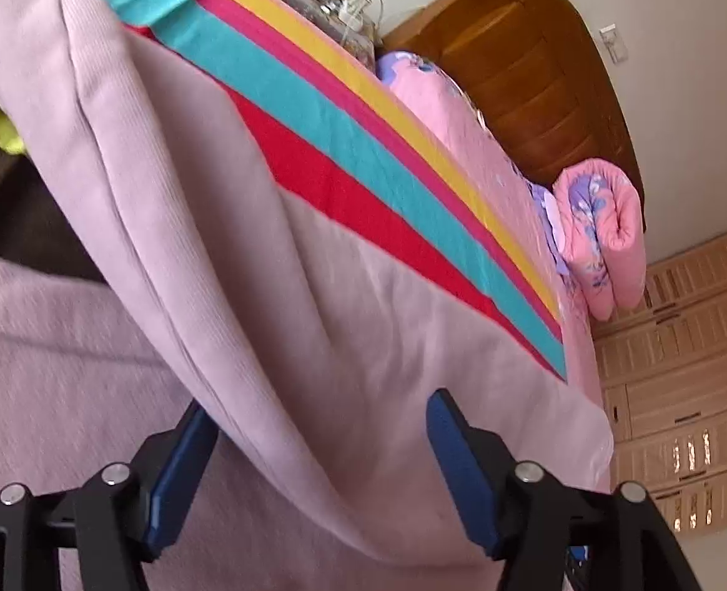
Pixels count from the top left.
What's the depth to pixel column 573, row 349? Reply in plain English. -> It's about 47.5 inches away.
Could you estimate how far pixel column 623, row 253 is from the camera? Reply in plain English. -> Somewhere near 48.0 inches.
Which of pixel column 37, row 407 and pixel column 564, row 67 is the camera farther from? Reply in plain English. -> Pixel column 564, row 67 lies farther out.
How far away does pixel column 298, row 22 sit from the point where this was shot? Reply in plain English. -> Looks like 10.7 inches.
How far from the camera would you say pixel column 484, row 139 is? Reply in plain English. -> It's 45.7 inches away.
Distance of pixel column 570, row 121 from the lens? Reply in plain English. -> 51.3 inches from the camera.
